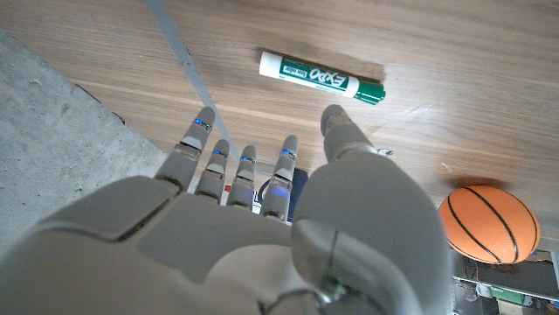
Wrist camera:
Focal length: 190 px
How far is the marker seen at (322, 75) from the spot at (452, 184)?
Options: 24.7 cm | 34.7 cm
34.7 cm

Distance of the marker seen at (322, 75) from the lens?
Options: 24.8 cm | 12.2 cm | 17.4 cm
17.4 cm

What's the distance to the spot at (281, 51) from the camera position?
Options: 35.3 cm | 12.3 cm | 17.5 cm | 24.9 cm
17.5 cm

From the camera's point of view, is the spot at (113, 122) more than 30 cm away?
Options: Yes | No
Yes

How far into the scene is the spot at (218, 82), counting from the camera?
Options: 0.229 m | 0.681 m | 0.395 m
0.229 m

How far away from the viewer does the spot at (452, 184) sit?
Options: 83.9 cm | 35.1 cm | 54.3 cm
35.1 cm

